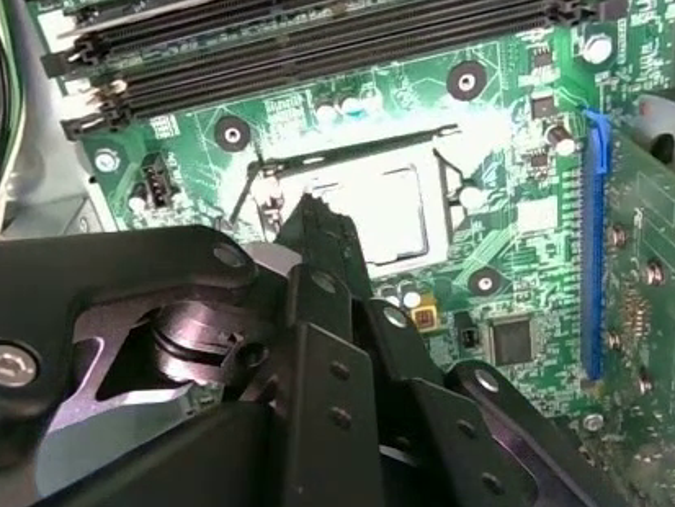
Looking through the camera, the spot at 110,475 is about 0.066 m away.
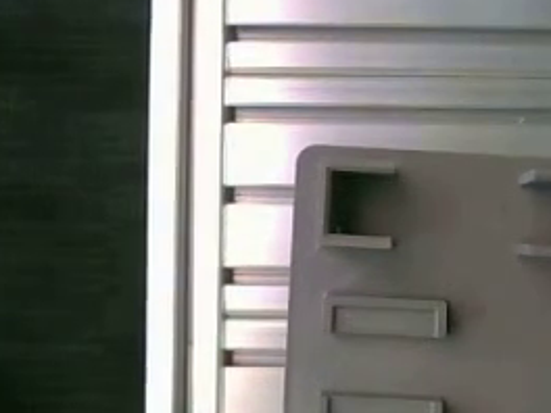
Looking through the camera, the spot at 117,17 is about 1.305 m away.
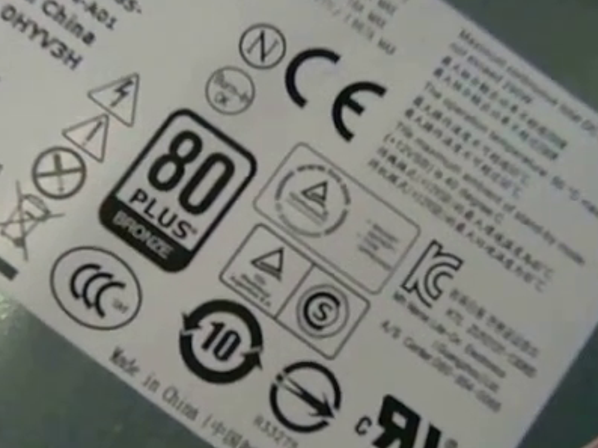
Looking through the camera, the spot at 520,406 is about 0.050 m away.
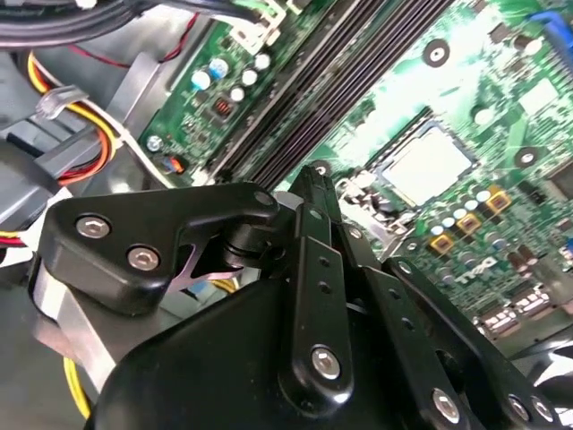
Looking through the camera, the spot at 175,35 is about 0.161 m away.
